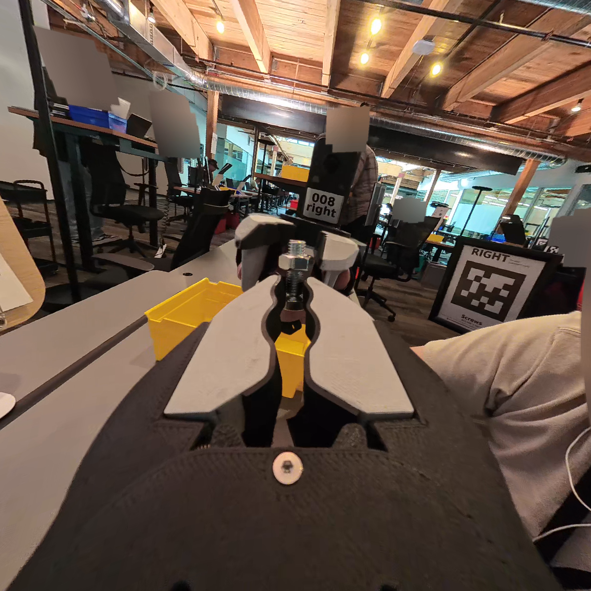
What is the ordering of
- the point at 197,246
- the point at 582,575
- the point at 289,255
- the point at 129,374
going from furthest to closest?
the point at 197,246, the point at 129,374, the point at 582,575, the point at 289,255

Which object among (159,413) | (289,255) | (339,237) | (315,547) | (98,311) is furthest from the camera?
(98,311)

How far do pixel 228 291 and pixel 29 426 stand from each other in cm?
37.8

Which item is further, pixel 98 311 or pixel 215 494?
pixel 98 311

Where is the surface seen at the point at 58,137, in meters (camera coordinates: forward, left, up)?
(1.946, 1.859, 1.243)

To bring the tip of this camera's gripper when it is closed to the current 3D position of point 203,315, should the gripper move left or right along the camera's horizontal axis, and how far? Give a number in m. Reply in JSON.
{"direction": "left", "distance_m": 0.228}

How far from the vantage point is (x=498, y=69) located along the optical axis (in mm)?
3459

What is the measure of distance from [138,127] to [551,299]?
308.6 cm

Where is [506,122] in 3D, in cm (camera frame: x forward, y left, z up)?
(477.5, -406.9, 333.4)

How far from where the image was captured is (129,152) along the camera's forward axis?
2.06 m

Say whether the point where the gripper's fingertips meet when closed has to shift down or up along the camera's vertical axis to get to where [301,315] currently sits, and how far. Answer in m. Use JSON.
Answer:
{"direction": "down", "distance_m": 0.029}

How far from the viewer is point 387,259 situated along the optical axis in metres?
2.69

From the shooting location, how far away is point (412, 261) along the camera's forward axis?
2394mm

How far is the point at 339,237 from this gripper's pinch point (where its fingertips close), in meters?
0.08

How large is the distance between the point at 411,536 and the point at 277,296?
0.284 feet

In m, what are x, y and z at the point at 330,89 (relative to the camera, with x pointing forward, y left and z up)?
(4.775, -0.679, 3.974)

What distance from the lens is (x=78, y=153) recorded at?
76.35 inches

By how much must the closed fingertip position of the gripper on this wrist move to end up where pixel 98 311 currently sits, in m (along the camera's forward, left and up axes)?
(0.423, 0.449, -0.047)

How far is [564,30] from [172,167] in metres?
5.27

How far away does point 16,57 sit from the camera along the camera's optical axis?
3530mm

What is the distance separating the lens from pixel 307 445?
360mm

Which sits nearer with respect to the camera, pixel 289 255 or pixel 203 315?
pixel 289 255

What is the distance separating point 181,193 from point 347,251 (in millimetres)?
5100

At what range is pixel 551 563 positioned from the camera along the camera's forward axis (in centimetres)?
25.8

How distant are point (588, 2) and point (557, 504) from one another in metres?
3.15

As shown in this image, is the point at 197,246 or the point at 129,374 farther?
the point at 197,246

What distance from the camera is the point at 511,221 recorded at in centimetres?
284.8
